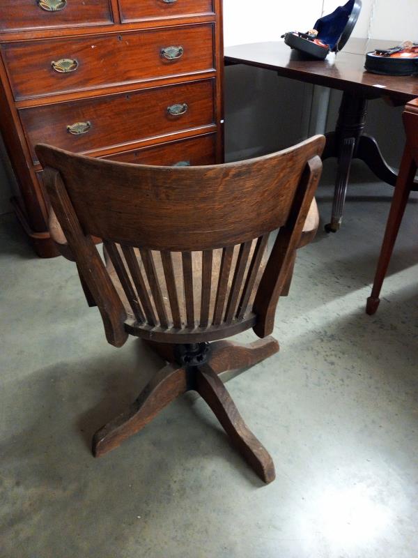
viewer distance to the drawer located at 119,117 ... 7.4 feet
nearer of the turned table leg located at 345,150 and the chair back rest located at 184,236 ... the chair back rest
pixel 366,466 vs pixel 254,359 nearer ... pixel 366,466
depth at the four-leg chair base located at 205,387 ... 5.4 feet
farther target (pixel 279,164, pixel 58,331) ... pixel 58,331
